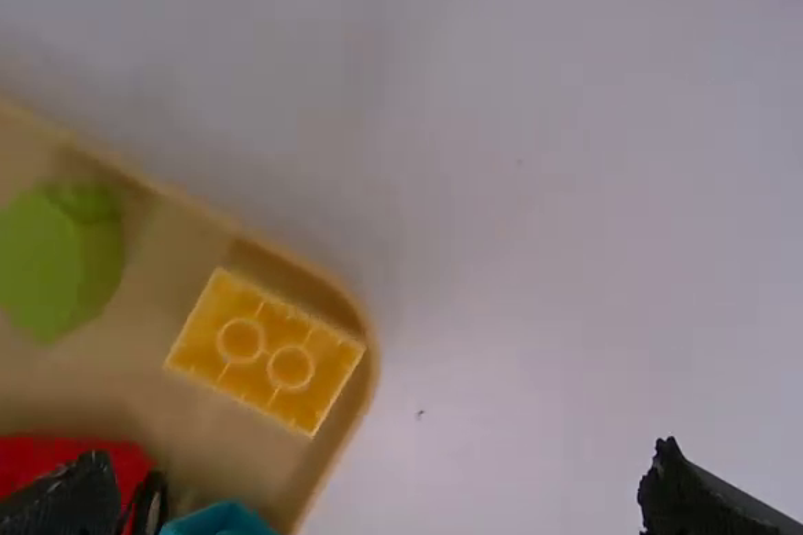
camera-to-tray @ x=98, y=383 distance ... 17.4 cm.
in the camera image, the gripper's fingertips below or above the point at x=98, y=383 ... Below.
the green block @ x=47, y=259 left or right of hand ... Left.
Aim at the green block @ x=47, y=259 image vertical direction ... Up.
